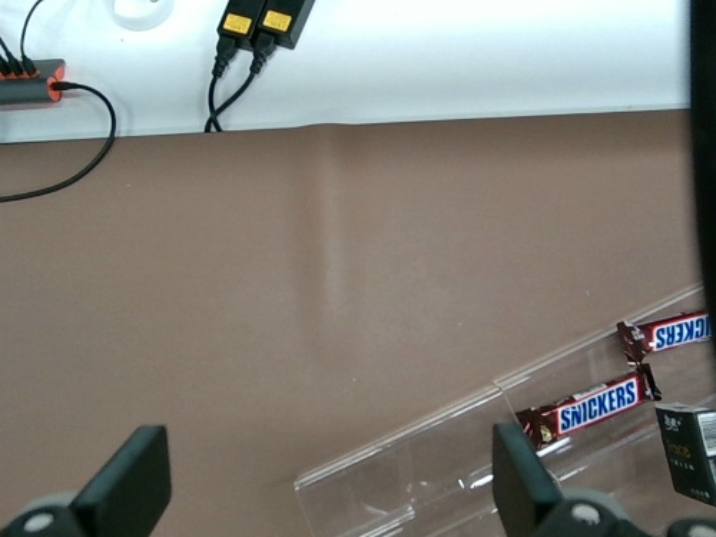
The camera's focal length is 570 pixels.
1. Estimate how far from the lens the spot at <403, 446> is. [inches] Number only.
22.2
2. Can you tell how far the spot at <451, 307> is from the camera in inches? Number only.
23.4
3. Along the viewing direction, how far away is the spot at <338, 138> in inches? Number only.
25.7
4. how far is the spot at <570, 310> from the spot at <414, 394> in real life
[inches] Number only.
7.3
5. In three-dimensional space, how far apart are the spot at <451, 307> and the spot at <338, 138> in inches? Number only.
9.2
